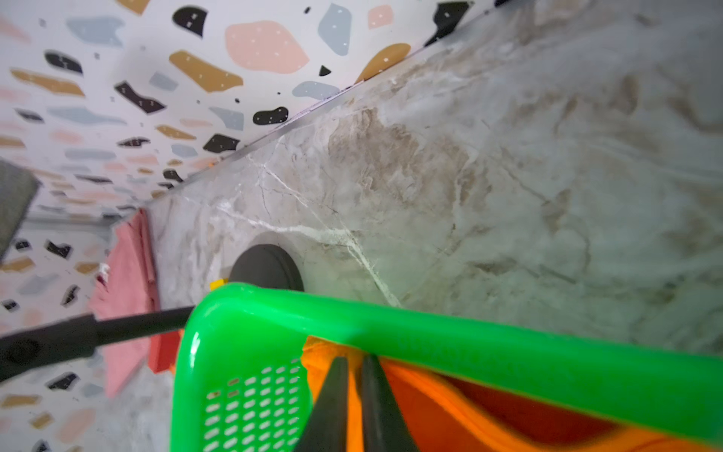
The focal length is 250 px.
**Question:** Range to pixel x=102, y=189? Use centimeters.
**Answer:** It's 44.9 centimeters away.

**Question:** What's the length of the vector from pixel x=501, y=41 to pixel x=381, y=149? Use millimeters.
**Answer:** Around 98 millimeters.

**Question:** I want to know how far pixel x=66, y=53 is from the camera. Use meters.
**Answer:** Around 0.195 meters.

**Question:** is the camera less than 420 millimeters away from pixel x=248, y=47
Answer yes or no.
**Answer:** Yes.

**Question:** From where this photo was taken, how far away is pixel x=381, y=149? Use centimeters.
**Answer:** Estimated at 20.2 centimeters.

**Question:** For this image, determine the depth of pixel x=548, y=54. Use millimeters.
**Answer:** Around 144 millimeters.

